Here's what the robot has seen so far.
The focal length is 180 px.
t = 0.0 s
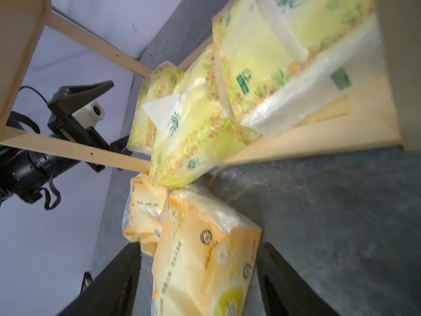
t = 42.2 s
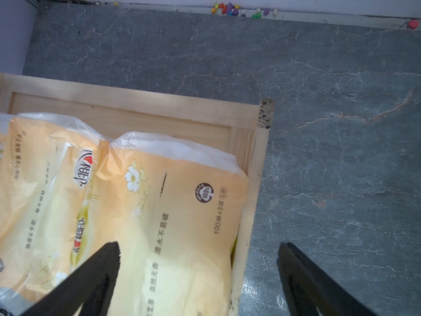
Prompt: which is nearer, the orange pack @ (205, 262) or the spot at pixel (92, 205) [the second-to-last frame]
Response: Going with the orange pack @ (205, 262).

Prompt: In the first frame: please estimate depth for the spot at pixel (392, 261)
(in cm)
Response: 10.5 centimetres.

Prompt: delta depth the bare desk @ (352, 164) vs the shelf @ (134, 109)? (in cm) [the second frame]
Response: The bare desk @ (352, 164) sits 16.9 centimetres further back.

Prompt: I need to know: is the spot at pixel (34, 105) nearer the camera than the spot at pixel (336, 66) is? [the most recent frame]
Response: yes

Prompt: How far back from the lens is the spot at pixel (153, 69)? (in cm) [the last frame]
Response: Its depth is about 38.4 centimetres.

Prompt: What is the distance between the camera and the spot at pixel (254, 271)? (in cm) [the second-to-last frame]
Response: Estimated at 16.0 centimetres.

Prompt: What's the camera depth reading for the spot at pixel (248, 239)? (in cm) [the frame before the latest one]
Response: I'd say 15.2 centimetres.

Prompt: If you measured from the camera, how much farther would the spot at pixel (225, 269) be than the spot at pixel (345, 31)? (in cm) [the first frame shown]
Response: The spot at pixel (225, 269) is farther by 5.9 centimetres.

